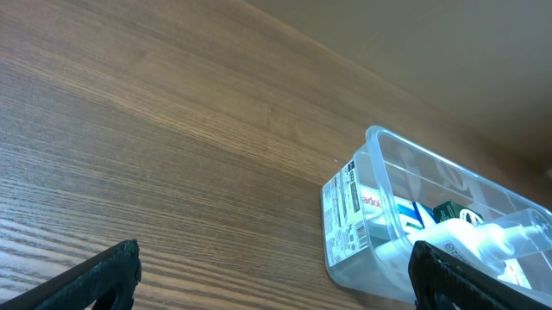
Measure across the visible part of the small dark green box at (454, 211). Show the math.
Actual span ≈ 5.5 cm
Opposite edges: (433, 209), (478, 214)
Span in the image = √((478 - 433)² + (214 - 209)²) = 45 px
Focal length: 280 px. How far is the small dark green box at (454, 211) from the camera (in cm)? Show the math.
Depth = focal length · actual span / span in the image = 280 · 5.5 / 45 = 34.2 cm
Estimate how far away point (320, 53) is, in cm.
56.6
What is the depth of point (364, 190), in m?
0.24
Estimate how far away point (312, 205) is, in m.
0.31
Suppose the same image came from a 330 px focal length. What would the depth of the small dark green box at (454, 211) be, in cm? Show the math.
Depth = focal length · actual span / span in the image = 330 · 5.5 / 45 = 40.3 cm
